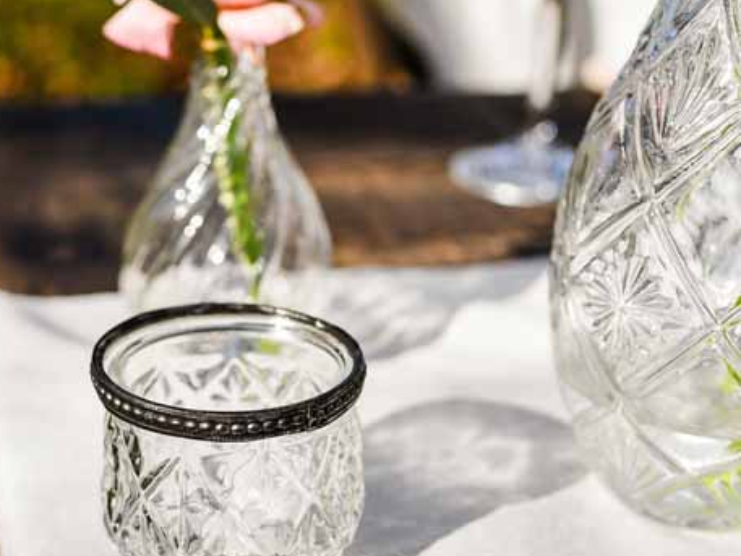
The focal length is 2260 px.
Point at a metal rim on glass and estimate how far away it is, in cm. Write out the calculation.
Position in the image: (229, 419)
Edges: (93, 380), (362, 380)
Span in pixels = 362 − 93 = 269 px
Physical span ≈ 7.5 cm
Distance = focal length × physical span / span in pixels = 2260 × 7.5 / 269 = 63.0 cm
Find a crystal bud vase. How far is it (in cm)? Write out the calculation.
Position in the image: (227, 201)
Edges: (221, 299), (240, 52)
Span in pixels = √((240 − 221)² + (299 − 52)²) = 248 px
Physical span ≈ 8.7 cm
Distance = focal length × physical span / span in pixels = 2260 × 8.7 / 248 = 79.3 cm
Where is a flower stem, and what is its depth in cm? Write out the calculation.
Position in the image: (234, 159)
Edges: (214, 29), (256, 299)
Span in pixels = √((256 − 214)² + (299 − 29)²) = 273 px
Physical span ≈ 9.4 cm
Distance = focal length × physical span / span in pixels = 2260 × 9.4 / 273 = 77.8 cm
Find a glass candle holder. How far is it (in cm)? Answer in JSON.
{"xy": [232, 443], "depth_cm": 63.0}
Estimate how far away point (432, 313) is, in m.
0.832
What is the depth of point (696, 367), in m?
0.676
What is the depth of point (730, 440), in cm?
68.1
